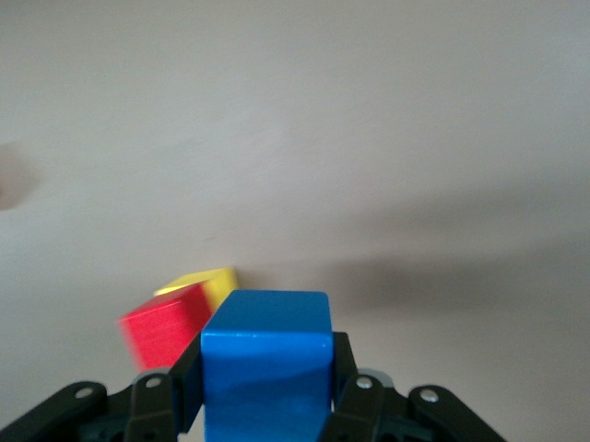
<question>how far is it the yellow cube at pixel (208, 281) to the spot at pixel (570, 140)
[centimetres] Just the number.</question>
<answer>31.9</answer>
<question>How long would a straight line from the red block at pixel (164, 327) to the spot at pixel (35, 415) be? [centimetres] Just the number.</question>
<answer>15.9</answer>
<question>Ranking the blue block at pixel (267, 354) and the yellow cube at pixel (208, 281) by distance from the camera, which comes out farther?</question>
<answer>yellow cube</answer>
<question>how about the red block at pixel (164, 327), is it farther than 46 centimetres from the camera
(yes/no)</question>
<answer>No</answer>
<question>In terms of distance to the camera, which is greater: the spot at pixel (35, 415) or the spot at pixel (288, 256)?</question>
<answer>spot at pixel (288, 256)</answer>
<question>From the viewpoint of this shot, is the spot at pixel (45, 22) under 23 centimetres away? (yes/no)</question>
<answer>No</answer>
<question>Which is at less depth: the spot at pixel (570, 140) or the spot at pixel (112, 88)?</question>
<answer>spot at pixel (570, 140)</answer>
